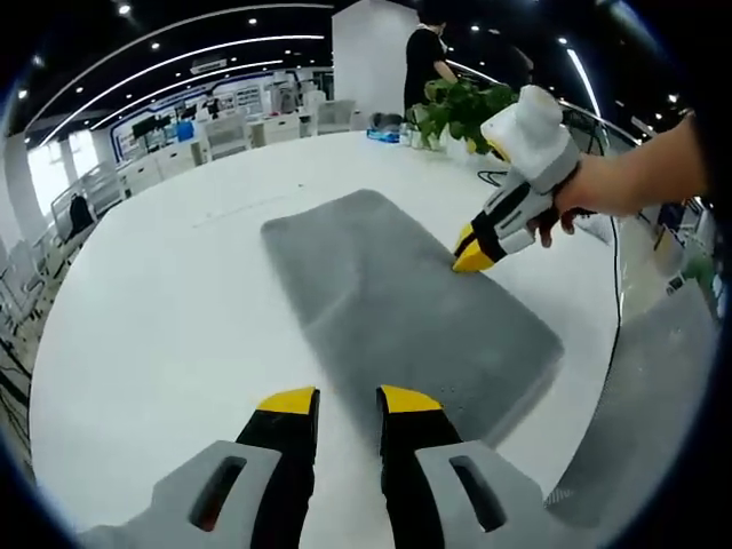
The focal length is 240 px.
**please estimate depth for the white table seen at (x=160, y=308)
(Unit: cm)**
22.2 centimeters

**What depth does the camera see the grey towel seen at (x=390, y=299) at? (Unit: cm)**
23.7 centimeters

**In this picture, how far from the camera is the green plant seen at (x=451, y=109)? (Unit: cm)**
52.9 centimeters

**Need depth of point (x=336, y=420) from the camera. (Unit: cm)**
15.4 centimeters

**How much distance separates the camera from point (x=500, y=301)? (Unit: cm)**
23.0 centimeters

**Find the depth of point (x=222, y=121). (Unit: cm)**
187.1 centimeters

